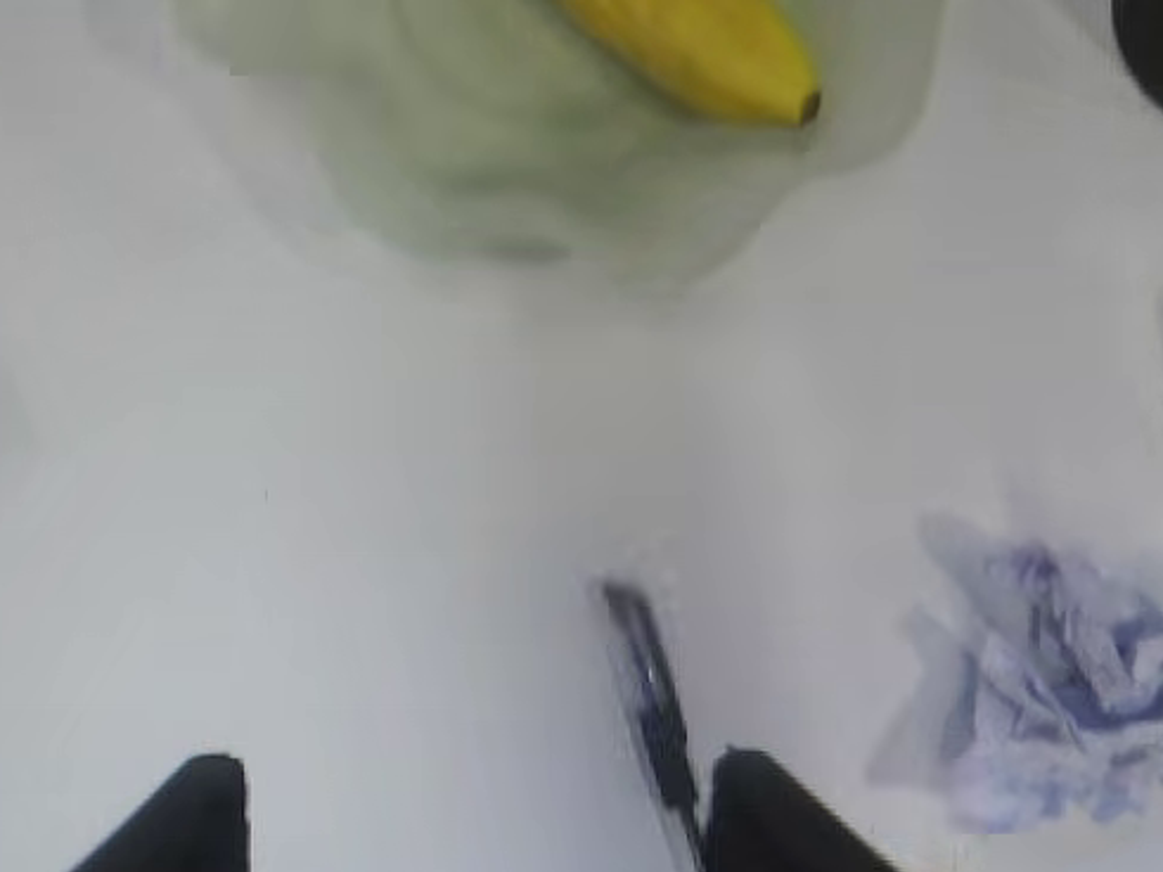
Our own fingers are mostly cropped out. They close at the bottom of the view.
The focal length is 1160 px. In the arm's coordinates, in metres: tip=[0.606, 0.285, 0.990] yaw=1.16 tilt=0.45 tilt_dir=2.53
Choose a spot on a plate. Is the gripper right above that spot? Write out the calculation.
Plate: pixel (482, 143)
Where the gripper would land: (395, 689)
Error right in the image ≈ 0.023 m
Error up in the image ≈ 0.163 m
Image right, in the arm's axes = (cos(yaw), sin(yaw)) = (cos(1.16), sin(1.16)) = (0.399, 0.917)
Image up, in the arm's axes = (-sin(yaw), cos(yaw)) = (-0.917, 0.399)
Move = error right · image right + error up · image up = 0.023 · (0.399, 0.917) + 0.163 · (-0.917, 0.399) = (-0.140, 0.086) m
Goal = tip + move = (0.606, 0.285) + (-0.140, 0.086) = (0.466, 0.371) m
Distance to move = √((-0.140)² + 0.086²) = 0.164 m
Lined up (within 0.02 m)? 0.164 ≥ 0.02, so no
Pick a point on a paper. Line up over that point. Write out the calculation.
Paper: pixel (1062, 688)
Where the gripper would land: (395, 689)
Error right in the image ≈ 0.184 m
Error up in the image ≈ 0.004 m
Image right, in the arm's axes = (cos(yaw), sin(yaw)) = (cos(1.16), sin(1.16)) = (0.399, 0.917)
Image up, in the arm's axes = (-sin(yaw), cos(yaw)) = (-0.917, 0.399)
Move = error right · image right + error up · image up = 0.184 · (0.399, 0.917) + 0.004 · (-0.917, 0.399) = (0.070, 0.170) m
Goal = tip + move = (0.606, 0.285) + (0.070, 0.170) = (0.676, 0.455) m
Distance to move = √(0.070² + 0.170²) = 0.184 m
Lined up before moving (within 0.02 m)? 0.184 ≥ 0.02, so no
